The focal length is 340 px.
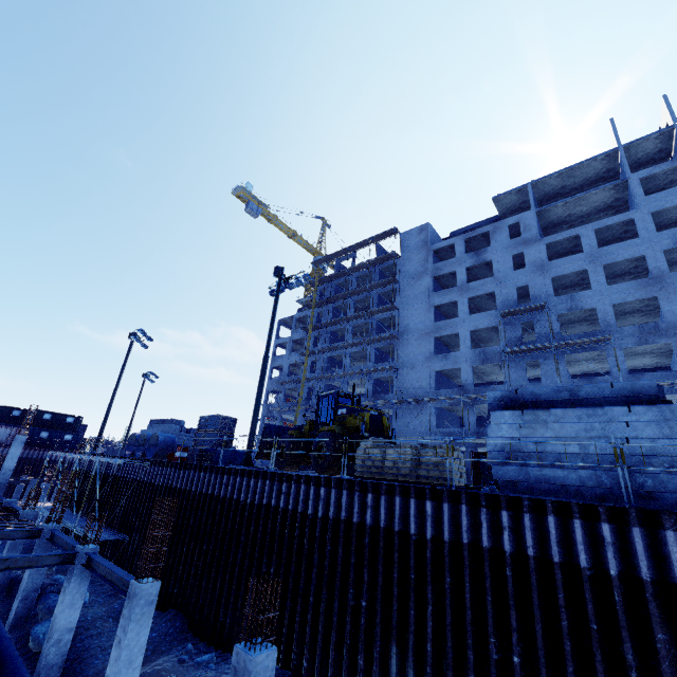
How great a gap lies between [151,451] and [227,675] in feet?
50.6

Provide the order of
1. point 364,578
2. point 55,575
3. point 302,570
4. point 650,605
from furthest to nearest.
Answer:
point 55,575
point 302,570
point 364,578
point 650,605

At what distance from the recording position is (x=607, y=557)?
23.0 ft

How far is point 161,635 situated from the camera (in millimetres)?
13430

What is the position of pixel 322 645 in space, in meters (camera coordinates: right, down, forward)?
(-0.49, 9.17, 10.10)

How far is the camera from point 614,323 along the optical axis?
28359 millimetres

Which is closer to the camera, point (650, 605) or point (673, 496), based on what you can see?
point (650, 605)

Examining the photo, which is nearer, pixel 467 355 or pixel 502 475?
pixel 502 475

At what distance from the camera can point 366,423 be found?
15133mm

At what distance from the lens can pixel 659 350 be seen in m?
28.4

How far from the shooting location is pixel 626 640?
6.46 metres

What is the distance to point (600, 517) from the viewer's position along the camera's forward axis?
287 inches

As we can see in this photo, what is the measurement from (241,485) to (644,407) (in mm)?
14272

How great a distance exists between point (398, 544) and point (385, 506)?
1.05 m

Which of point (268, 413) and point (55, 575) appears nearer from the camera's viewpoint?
point (55, 575)

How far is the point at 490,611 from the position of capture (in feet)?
25.9

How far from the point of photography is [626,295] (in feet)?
93.4

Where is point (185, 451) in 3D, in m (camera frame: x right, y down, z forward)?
(-9.14, 6.73, 20.23)

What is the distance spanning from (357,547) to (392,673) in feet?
9.54

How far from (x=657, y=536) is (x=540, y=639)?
3.24 meters

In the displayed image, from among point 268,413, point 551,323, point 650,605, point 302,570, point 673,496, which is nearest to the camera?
point 650,605

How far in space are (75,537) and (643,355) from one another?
154ft

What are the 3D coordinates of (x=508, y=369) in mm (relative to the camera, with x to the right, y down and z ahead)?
(16081, 2956, 32062)
